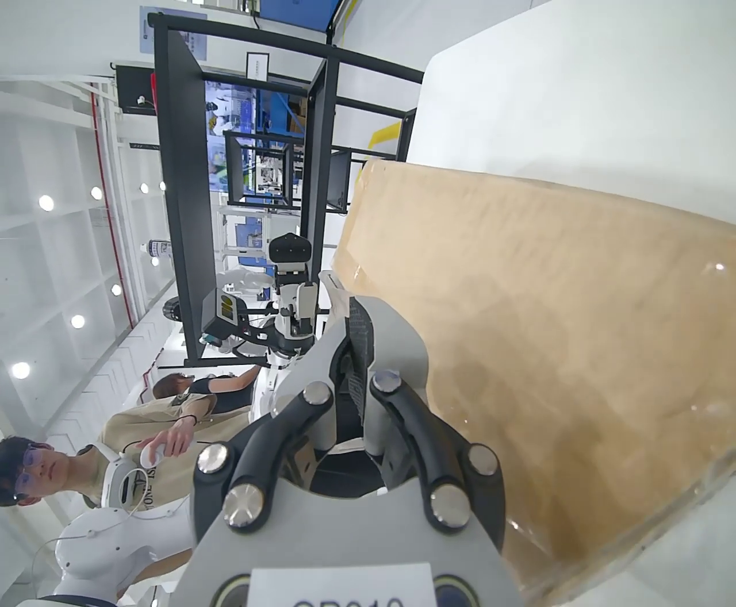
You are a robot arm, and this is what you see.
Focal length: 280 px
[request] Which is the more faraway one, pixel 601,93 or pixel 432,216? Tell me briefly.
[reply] Pixel 601,93.
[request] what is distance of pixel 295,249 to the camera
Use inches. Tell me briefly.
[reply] 14.9 in, roughly.
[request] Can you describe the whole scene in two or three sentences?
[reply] The view is turned sideways, with a two-fingered grey and black gripper in the foreground and a big brown box on a white surface to its right. On the left are a person in a beige shirt and glasses, another person in dark clothing, and white robotic equipment. Behind them are black metal frames, a colourful screen or display, and a white ceiling with round lights.
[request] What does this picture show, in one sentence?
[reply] A grey and black robot gripper is held next to a large brown cardboard box, with people and robotic equipment in a bright room behind it.
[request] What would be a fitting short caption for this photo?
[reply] Robot gripper beside a cardboard box
